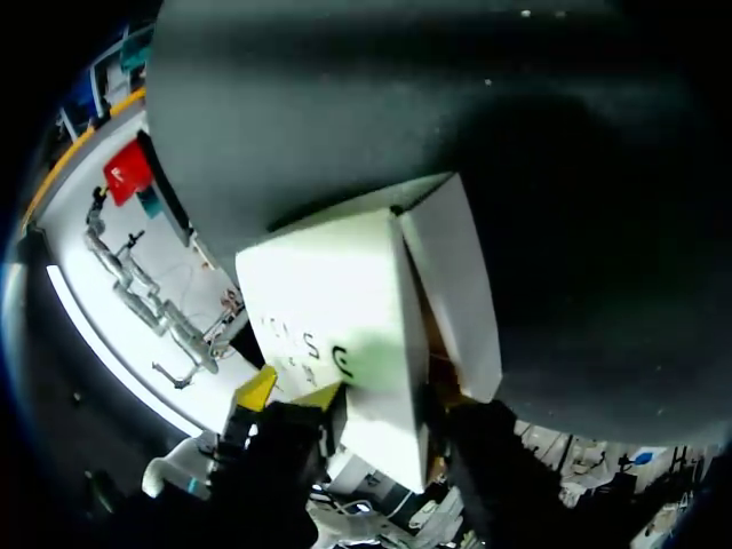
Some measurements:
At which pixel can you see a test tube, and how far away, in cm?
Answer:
Test tube not found
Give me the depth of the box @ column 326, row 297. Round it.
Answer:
10 cm
